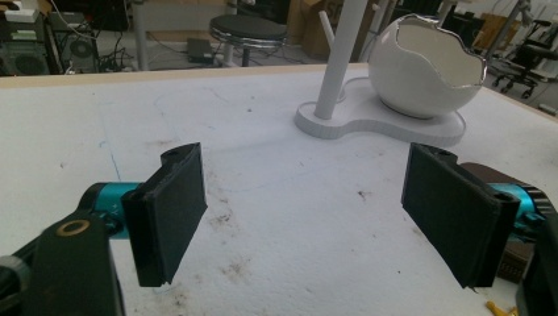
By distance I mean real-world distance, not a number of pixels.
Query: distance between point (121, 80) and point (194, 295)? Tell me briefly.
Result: Somewhere around 0.275 m.
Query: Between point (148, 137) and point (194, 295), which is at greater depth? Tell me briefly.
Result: Point (148, 137) is further away.
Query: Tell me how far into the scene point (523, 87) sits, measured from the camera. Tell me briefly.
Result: 3.095 m or so.
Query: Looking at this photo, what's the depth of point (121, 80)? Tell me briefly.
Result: Roughly 0.325 m from the viewpoint.
